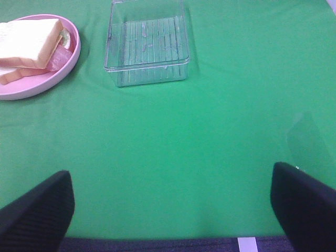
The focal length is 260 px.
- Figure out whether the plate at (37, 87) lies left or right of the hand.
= left
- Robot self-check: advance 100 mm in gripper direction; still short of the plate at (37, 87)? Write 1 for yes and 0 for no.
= 1
